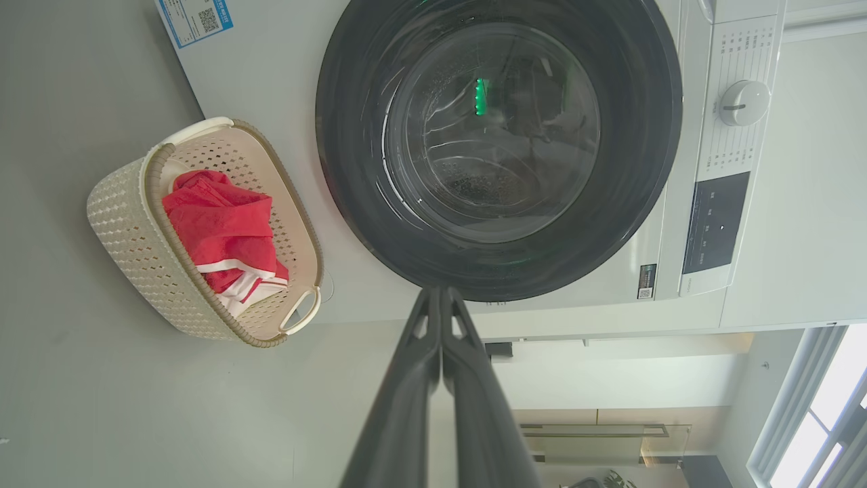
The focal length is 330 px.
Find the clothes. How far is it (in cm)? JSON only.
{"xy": [224, 230], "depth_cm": 41.9}
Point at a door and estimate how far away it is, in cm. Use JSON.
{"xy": [351, 169], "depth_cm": 48.8}
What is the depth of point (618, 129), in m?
0.431
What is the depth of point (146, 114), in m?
0.434
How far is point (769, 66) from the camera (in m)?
0.400
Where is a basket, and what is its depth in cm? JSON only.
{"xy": [128, 230], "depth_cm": 35.0}
